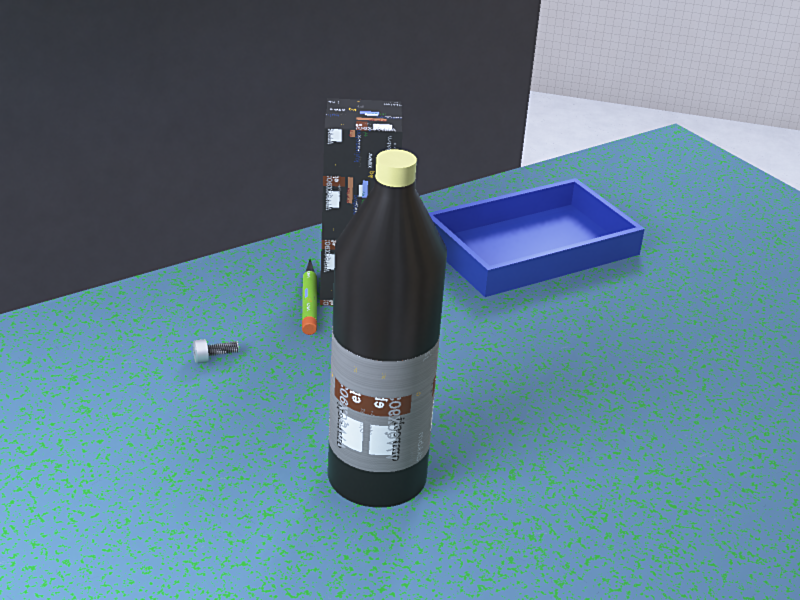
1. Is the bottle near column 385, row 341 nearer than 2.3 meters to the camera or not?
Yes.
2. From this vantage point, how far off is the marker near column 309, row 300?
1.31 meters.
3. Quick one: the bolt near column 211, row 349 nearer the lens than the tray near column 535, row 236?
Yes.
